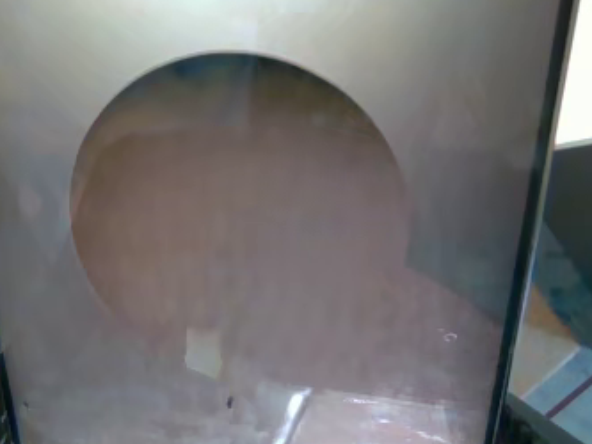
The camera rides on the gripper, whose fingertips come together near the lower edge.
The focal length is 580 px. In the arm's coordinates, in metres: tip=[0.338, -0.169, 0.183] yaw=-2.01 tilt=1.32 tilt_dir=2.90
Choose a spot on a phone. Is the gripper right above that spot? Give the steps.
Phone: pixel (251, 73)
Spot straight below the gripper: (256, 423)
Offset right in the picture ≈ 0.032 m
Offset up in the picture ≈ 0.016 m
Picture right, in the arm's axes = (cos(yaw), sin(yaw)) = (cos(-2.01), sin(-2.01)) = (-0.425, -0.905)
Picture up, in the arm's axes = (-sin(yaw), cos(yaw)) = (0.905, -0.425)
Move = offset right × picture right + offset up × picture up = 0.032 × (-0.425, -0.905) + 0.016 × (0.905, -0.425) = (0.001, -0.036) m
Goal = tip + move = (0.338, -0.169) + (0.001, -0.036) = (0.339, -0.205) m
Distance to move = √(0.001² + (-0.036)²) = 0.036 m
Lined up (within 0.02 m)? 0.036 ≥ 0.02, so no
